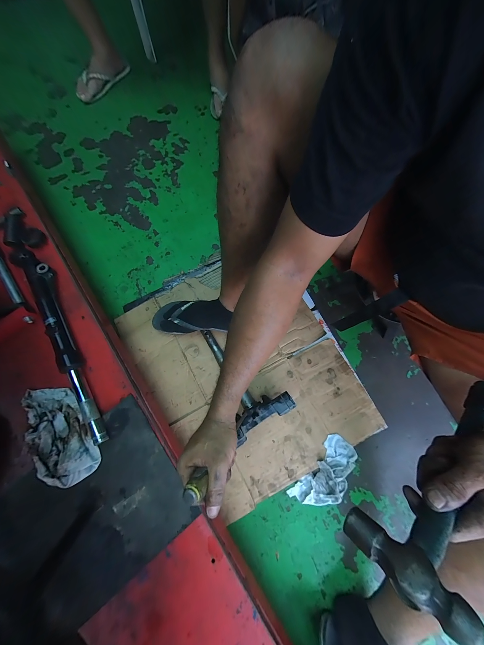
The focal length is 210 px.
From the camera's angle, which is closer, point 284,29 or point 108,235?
point 284,29

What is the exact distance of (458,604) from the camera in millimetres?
162

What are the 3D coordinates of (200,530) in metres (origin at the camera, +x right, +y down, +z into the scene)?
(-0.076, 0.378, 0.383)

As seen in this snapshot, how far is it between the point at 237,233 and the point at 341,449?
0.559m

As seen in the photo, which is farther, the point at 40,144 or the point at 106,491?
the point at 40,144

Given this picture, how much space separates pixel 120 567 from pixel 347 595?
1.624 feet

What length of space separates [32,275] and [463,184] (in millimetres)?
727

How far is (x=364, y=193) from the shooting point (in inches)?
7.72

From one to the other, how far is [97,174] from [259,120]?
821mm

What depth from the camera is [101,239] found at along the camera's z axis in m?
0.684

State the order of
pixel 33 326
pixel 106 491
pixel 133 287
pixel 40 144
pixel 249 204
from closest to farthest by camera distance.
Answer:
pixel 249 204
pixel 106 491
pixel 33 326
pixel 133 287
pixel 40 144

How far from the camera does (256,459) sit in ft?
1.729

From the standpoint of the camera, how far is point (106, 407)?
442mm

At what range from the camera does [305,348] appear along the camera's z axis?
594 mm

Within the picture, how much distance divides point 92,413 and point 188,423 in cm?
22.3

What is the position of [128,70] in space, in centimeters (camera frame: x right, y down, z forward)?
(-46.1, -102.4, 85.8)

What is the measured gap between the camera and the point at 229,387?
31.1 cm

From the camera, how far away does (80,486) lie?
406mm

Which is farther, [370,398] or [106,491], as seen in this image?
[370,398]

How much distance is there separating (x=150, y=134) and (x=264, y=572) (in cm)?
137.4

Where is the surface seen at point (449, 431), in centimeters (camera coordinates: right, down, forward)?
(52.5, 27.6, 53.4)

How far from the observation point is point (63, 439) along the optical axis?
41.2 cm

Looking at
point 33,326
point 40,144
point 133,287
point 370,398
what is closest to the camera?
point 33,326
